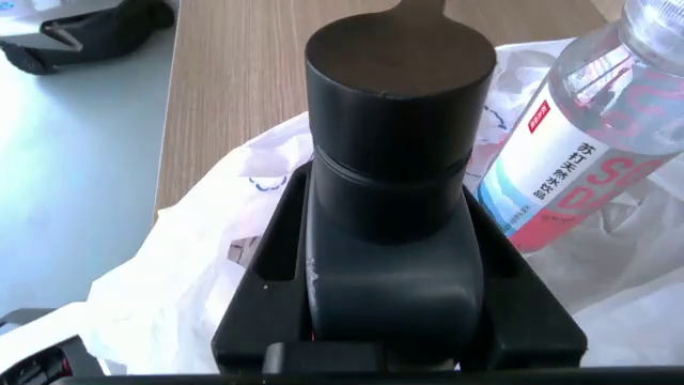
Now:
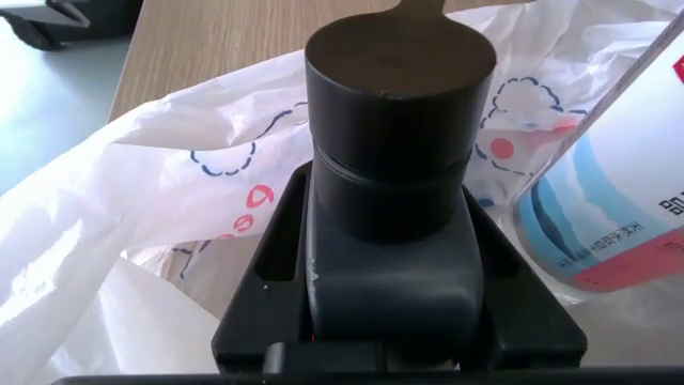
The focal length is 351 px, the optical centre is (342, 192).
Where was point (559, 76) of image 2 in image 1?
[502, 104]
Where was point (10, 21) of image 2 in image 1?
[4, 49]
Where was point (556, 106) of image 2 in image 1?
[501, 125]
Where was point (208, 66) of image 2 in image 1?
[235, 103]
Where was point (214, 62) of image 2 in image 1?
[239, 99]
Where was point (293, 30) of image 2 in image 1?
[299, 69]
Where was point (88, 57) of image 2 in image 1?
[82, 79]
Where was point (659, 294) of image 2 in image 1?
[577, 255]
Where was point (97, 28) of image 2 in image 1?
[90, 51]
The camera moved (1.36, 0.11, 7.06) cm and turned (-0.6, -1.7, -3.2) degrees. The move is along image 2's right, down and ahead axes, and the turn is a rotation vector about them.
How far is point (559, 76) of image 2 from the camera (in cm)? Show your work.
Same point in image 1: (502, 104)
Lens distortion: small
Corrected for the turn = (502, 104) rotated by (0.6, 1.7, 3.2) degrees = (520, 108)
Shift in x = 520 - 559 = -39 px
Pixels from centre = 520 - 342 = 178 px
Depth = (focal length * move right - pixels from centre * move ahead) / shift = (351 * 1.36 - 178 * 7.06) / (-39) = (477.36 - 1256.68) / (-39) = -779.32 / (-39) = 20.0 cm
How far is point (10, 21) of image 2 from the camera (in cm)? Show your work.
Same point in image 1: (4, 49)
Lens distortion: small
Corrected for the turn = (4, 49) rotated by (0.6, 1.7, 3.2) degrees = (30, 31)
Shift in x = 30 - 10 = 20 px
Pixels from centre = 30 - 342 = -312 px
Depth = (focal length * move right - pixels from centre * move ahead) / shift = (351 * 1.36 - (-312) * 7.06) / 20 = (477.36 - (-2202.72)) / 20 = 2680.08 / 20 = 134.0 cm
